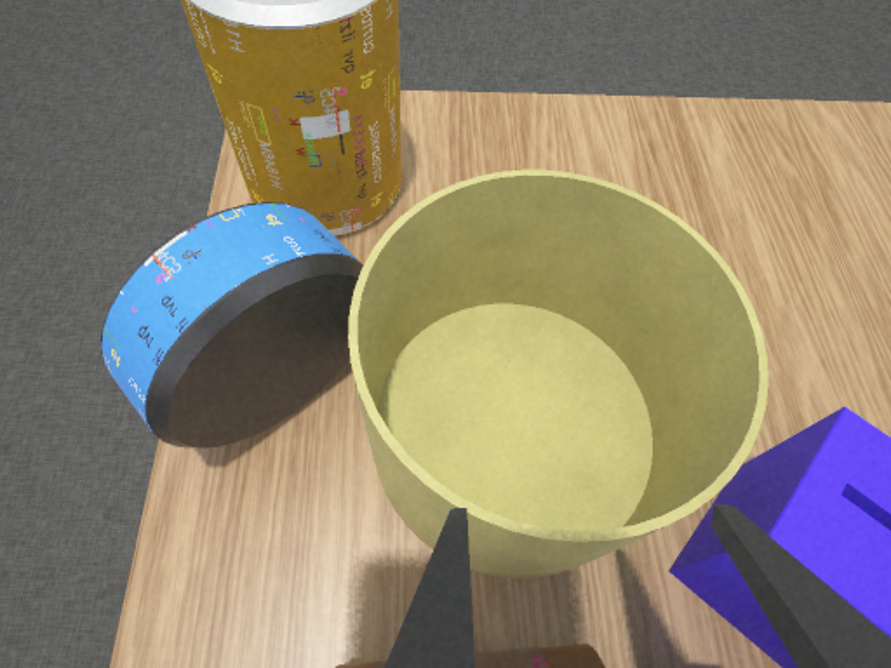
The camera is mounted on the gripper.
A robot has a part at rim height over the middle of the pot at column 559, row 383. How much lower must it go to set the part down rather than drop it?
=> Roughly 7.5 cm
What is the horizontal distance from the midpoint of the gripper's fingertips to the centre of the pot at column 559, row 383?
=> Roughly 5.3 cm
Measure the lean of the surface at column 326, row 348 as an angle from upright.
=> Roughly 0°
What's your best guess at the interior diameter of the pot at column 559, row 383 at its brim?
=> Roughly 10.8 cm
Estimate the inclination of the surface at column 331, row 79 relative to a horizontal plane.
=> Roughly 90°
